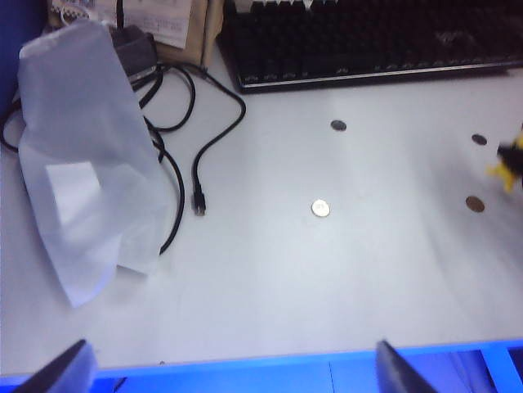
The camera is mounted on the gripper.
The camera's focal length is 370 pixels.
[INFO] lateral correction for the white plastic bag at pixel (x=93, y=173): Left.
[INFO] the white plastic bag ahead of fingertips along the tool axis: 8.8 inches.
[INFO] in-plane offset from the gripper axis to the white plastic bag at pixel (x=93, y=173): 5.6 inches to the left / 2.3 inches down.
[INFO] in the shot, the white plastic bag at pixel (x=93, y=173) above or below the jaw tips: Above.
